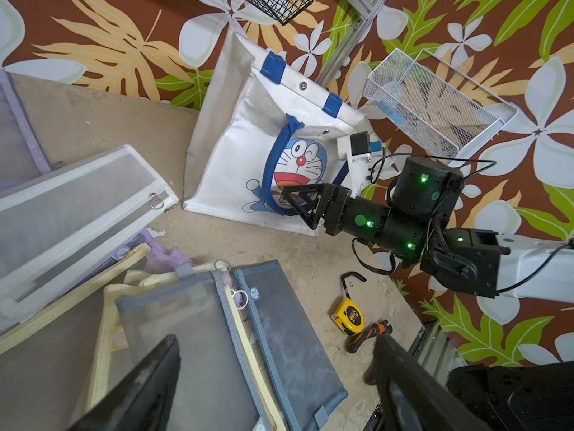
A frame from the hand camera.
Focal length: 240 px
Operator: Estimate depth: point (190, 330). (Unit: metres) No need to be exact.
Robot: 0.26
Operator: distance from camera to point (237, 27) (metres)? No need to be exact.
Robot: 0.53
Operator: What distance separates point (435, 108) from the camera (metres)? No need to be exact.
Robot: 0.61
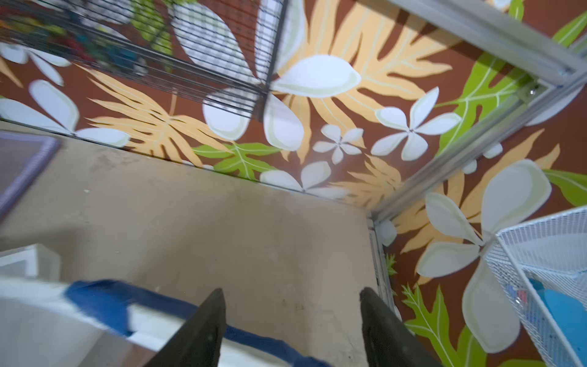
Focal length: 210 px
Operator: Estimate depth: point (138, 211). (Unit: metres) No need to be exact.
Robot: 0.37
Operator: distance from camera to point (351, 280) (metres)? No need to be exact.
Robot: 0.43
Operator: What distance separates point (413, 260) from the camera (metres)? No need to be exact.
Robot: 0.46
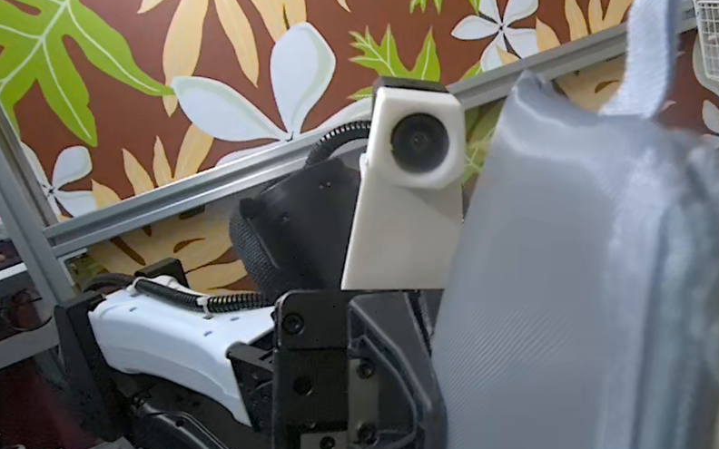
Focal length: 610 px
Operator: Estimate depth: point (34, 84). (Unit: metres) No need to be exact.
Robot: 0.72
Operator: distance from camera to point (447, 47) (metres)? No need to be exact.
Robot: 0.68
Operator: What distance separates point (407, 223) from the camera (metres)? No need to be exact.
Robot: 0.24
